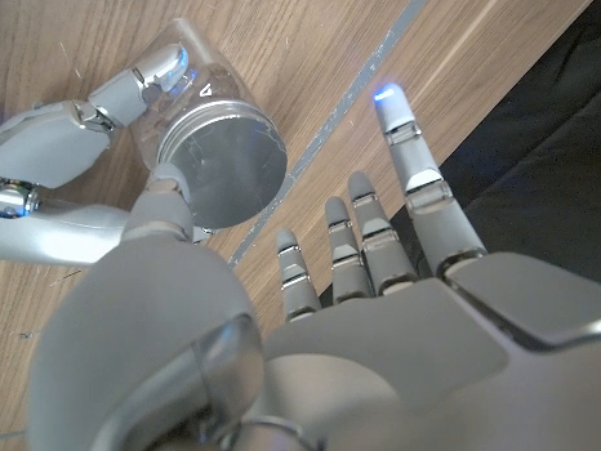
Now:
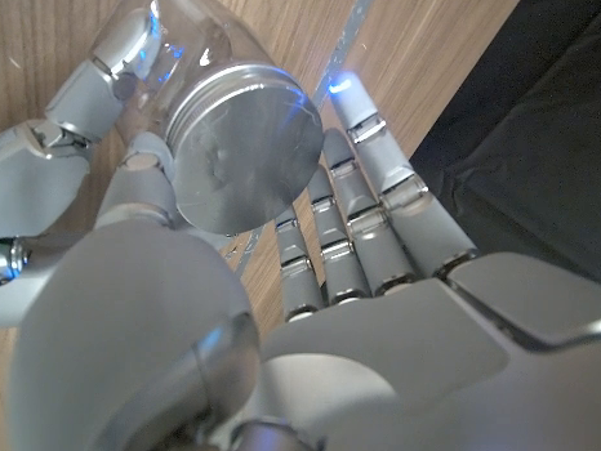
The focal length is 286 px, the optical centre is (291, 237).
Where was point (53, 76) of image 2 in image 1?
[107, 75]
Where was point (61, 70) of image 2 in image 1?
[114, 72]
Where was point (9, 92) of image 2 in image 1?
[71, 78]
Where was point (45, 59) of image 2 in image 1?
[105, 62]
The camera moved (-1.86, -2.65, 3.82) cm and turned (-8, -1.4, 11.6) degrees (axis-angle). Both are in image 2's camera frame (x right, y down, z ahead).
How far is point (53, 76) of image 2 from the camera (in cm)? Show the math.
Same point in image 1: (107, 75)
Lens distortion: small, but non-square pixels can throw off triangulation
Estimated depth ≈ 17.1 cm
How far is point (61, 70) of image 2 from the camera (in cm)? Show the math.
Same point in image 1: (114, 72)
Lens distortion: small, but non-square pixels can throw off triangulation
Estimated depth ≈ 17.0 cm
